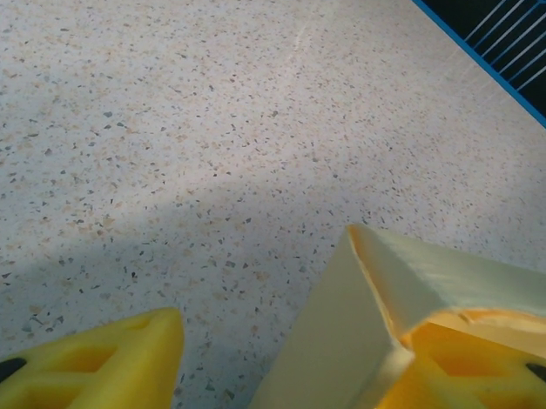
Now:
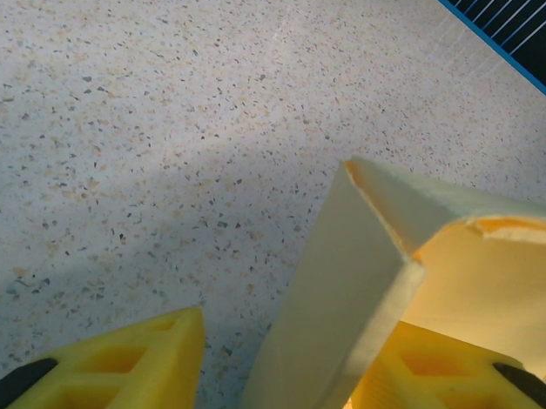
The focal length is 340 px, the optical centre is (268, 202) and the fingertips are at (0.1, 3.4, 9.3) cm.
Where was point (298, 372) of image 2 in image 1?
out of view
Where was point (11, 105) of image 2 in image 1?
[35, 140]
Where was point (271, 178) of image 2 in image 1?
[279, 218]
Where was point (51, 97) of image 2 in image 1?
[73, 132]
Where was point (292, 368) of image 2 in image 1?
out of view
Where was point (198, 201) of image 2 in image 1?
[208, 240]
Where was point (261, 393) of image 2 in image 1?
out of view
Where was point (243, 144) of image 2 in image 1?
[253, 182]
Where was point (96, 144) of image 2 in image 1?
[113, 180]
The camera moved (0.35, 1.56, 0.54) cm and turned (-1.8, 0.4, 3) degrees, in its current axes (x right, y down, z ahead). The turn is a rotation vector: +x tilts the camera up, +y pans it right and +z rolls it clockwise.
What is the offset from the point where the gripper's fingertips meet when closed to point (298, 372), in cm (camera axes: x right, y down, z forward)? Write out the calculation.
Same point in image 1: out of view, so can't triangulate
Estimated depth ≈ 8.3 cm
Right of the camera = (x - centre x) × depth / focal length = (298 - 268) × 8.3 / 340 = 0.7 cm
Down from the camera = (y - centre y) × depth / focal length = (372 - 202) × 8.3 / 340 = 4.2 cm
Offset = (right, down, depth) - fingertips = (0.7, 4.2, 8.3) - (0.1, 3.4, 9.3) = (0.6, 0.8, -1.0) cm
Is that point where the fingertips would close? yes
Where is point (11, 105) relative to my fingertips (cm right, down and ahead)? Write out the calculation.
Same point in image 1: (35, 140)
Lens distortion: small
Without the rotation = (35, 140) rotated by (1.8, -0.4, -3) degrees = (27, 141)
Disparity in y = 141 - 105 = 36 px
Pixels from centre = 141 - 202 = -61 px
Depth = (focal length × move down - pixels from centre × move ahead) / disparity = (340 × 1.56 - (-61) × 0.54) / 36 = (530.4 - (-32.94)) / 36 = 563.34 / 36 = 15.6 cm
Right of the camera = (x - centre x) × depth / focal length = (11 - 268) × 15.6 / 340 = -11.8 cm
Down from the camera = (y - centre y) × depth / focal length = (105 - 202) × 15.6 / 340 = -4.5 cm
Offset = (right, down, depth) - fingertips = (-11.8, -4.5, 15.6) - (0.1, 3.4, 9.3) = (-11.9, -7.9, 6.3) cm
Is that point where the fingertips would close? no
